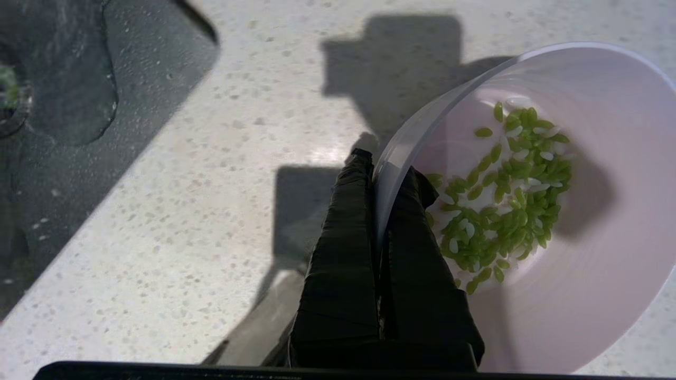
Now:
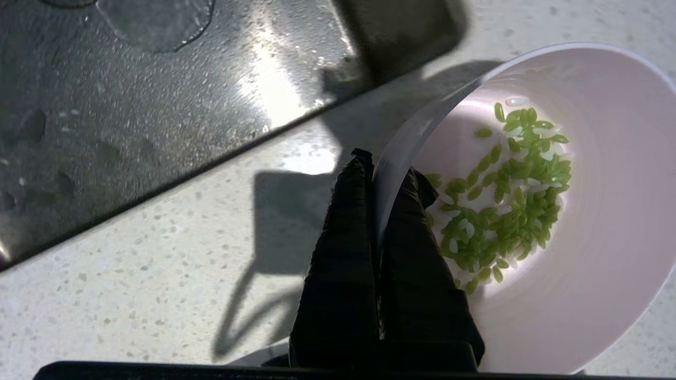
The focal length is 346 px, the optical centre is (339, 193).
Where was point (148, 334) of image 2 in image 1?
out of view
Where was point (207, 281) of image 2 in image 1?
[95, 348]
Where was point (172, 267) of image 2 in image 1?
[62, 345]
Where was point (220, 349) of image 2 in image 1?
out of view
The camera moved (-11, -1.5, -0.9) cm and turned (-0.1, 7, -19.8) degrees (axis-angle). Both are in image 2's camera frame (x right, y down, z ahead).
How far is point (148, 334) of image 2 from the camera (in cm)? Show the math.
Same point in image 1: out of view, so can't triangulate
Depth by eye ≈ 18.4 cm
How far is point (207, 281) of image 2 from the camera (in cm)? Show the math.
Same point in image 1: (95, 348)
Lens distortion: small
Corrected for the turn = (95, 348) rotated by (0.1, -7, 19.8) degrees = (-18, 255)
Parallax in x = -18 - 207 = -225 px
Pixels from centre = -18 - 339 = -357 px
Depth = (focal length · move right - pixels from centre · move ahead) / parallax = (346 · (-11) - (-357) · (-0.9)) / (-225) = (-3806 - 321.3) / (-225) = -4127.3 / (-225) = 18.3 cm
